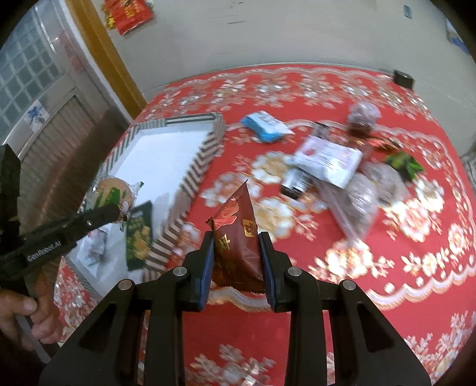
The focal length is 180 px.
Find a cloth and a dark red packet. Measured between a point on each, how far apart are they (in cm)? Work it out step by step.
Cloth: pixel (222, 343), depth ≈ 14.1 cm
Dark red packet: pixel (238, 268), depth ≈ 10.0 cm
Offset in the image plane ≈ 11.1 cm
Depth offset = 14.1 − 10.0 = 4.1 cm
Straight-line distance = √(offset in the image plane² + depth offset²) = √(11.1² + 4.1²) = 11.8 cm
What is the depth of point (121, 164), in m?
0.34
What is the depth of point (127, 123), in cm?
62.7
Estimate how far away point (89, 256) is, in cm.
21.2
